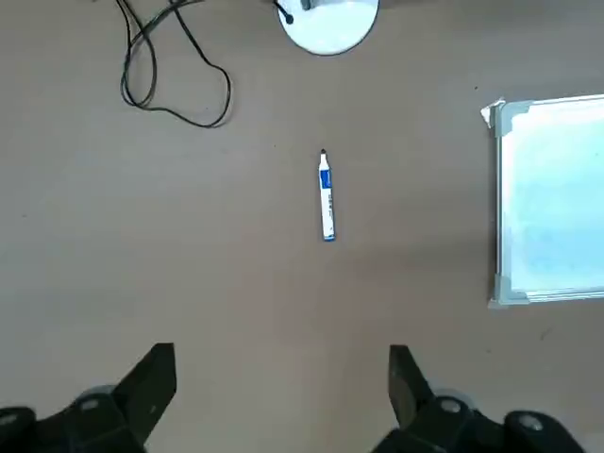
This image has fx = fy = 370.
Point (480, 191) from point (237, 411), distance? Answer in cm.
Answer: Approx. 52.6 centimetres
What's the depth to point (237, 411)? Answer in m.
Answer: Approx. 0.613 metres
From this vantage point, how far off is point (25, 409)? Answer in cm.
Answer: Approx. 9.5 centimetres
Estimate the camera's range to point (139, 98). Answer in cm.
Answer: Approx. 54.3 centimetres
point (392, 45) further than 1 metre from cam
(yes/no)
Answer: No
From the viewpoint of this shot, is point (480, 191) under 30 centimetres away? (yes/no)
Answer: No
